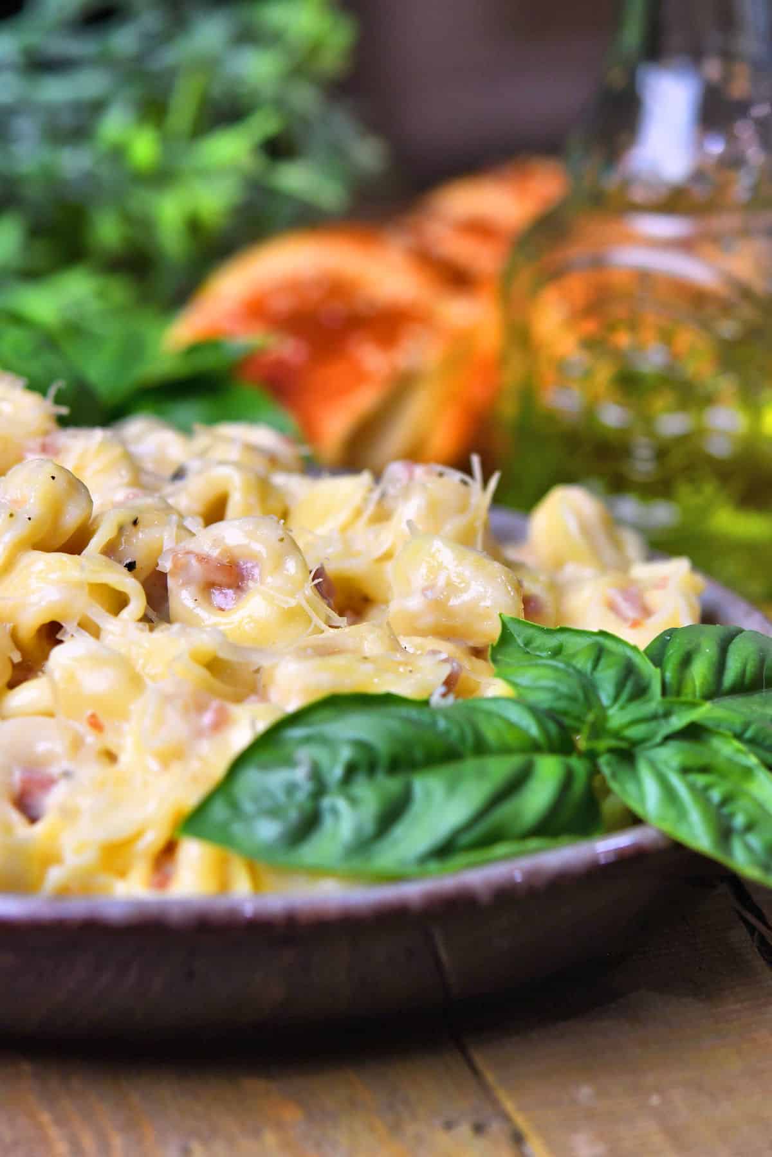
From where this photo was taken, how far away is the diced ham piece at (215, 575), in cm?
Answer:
Estimated at 32.9 centimetres.
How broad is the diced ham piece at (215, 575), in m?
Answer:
That'd be about 0.007 metres.
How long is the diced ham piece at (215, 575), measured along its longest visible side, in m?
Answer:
That's around 0.014 metres.
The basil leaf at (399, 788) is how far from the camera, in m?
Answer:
I'd say 0.277 metres.
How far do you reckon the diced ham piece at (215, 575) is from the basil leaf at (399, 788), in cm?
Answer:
Approximately 6.6 centimetres.
